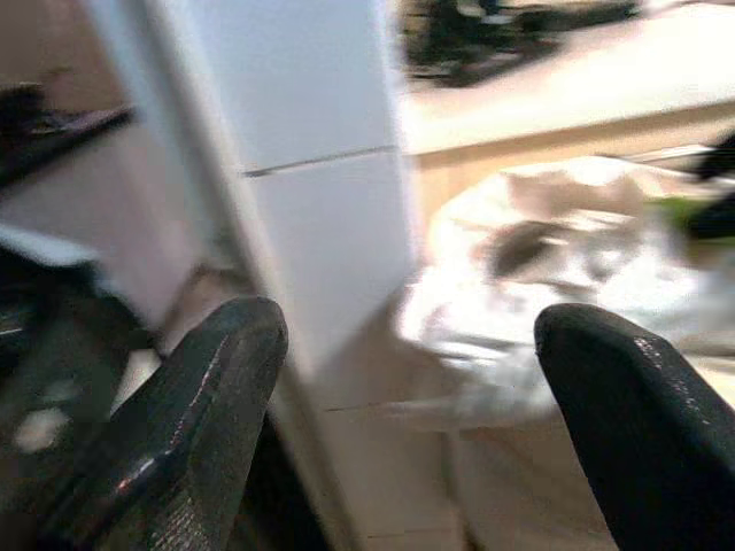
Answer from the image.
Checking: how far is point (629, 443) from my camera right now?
Around 2.8 inches

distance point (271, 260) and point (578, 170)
Around 12.0 inches

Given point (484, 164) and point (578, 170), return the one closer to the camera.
Point (578, 170)

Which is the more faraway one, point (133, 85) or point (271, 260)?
Point (271, 260)

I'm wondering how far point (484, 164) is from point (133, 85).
Around 16.2 inches

